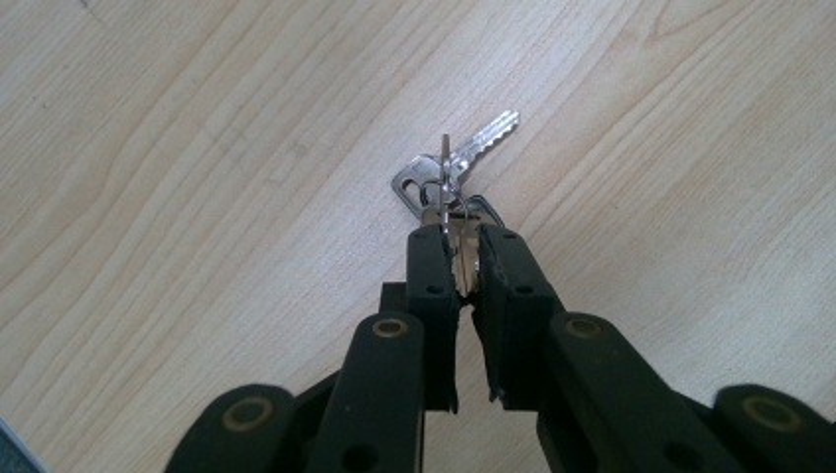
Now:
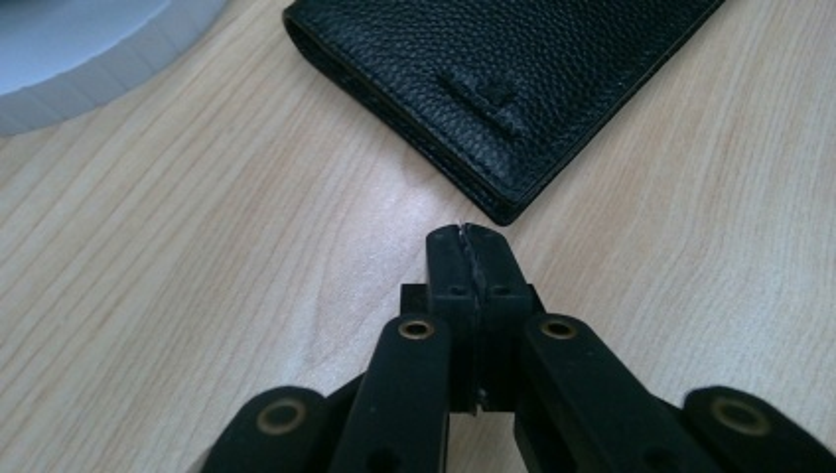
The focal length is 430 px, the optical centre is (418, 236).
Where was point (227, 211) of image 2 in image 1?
out of view
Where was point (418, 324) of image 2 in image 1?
on the gripper
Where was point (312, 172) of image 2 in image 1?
out of view
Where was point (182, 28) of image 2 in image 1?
out of view
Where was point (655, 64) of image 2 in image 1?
out of view
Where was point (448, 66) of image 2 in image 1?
out of view
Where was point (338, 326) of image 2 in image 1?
out of view
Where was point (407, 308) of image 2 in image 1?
on the gripper
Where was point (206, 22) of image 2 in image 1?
out of view
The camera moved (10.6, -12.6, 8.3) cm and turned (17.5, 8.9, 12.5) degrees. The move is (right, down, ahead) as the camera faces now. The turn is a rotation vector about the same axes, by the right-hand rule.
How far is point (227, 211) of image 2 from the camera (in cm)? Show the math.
Same point in image 1: out of view, so can't triangulate
Estimated depth ≈ 12.4 cm
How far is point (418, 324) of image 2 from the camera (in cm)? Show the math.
Same point in image 1: it moves with the camera, so can't triangulate
Estimated depth ≈ 7.3 cm
